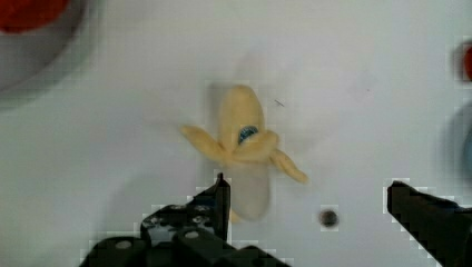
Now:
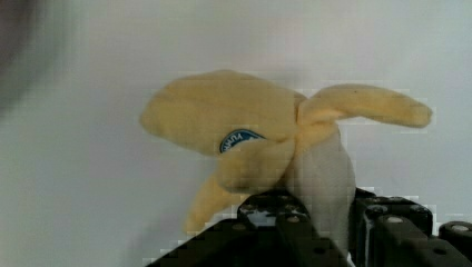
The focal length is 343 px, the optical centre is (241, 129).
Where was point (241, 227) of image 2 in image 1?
on the gripper
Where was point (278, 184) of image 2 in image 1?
moved
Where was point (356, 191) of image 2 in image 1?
on the gripper
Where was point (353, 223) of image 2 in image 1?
on the gripper
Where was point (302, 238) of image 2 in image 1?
on the gripper
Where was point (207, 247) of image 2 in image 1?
on the gripper
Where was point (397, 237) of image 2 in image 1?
on the gripper
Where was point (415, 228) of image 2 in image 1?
on the gripper
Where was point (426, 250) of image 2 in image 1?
on the gripper
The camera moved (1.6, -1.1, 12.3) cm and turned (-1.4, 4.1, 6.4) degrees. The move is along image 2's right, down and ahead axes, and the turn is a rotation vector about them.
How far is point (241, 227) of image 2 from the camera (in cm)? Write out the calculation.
Match in image 1: it moves with the camera, so can't triangulate
Depth by eye ≈ 10.8 cm
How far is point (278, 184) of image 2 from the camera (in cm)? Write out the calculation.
Match in image 1: it moved, so can't triangulate
Depth by eye ≈ 17.0 cm
